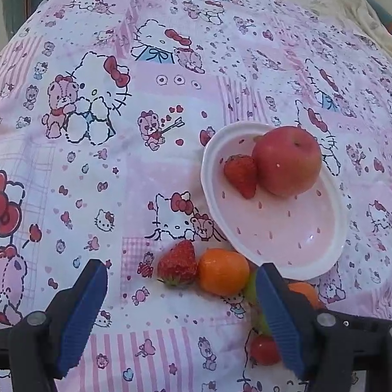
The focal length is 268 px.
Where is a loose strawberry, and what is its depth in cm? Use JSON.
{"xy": [178, 264], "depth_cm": 20.6}
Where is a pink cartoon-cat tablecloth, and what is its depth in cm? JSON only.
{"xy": [101, 162], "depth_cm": 23.6}
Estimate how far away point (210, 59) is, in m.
0.37
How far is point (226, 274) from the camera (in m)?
0.20
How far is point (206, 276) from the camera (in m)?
0.21
